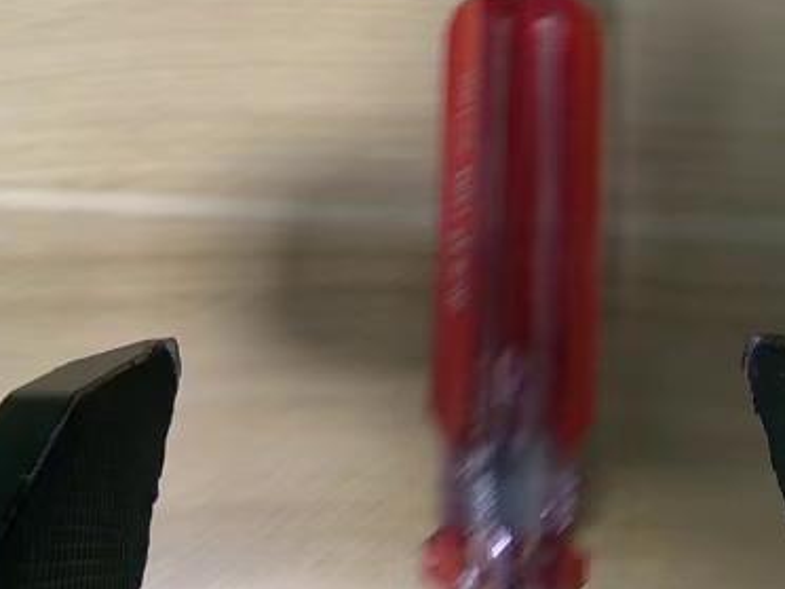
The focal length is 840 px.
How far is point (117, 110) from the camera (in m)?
0.138
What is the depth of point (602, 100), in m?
0.129
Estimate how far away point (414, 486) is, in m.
0.127
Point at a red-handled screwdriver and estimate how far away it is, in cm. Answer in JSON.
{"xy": [515, 277], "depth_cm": 12.1}
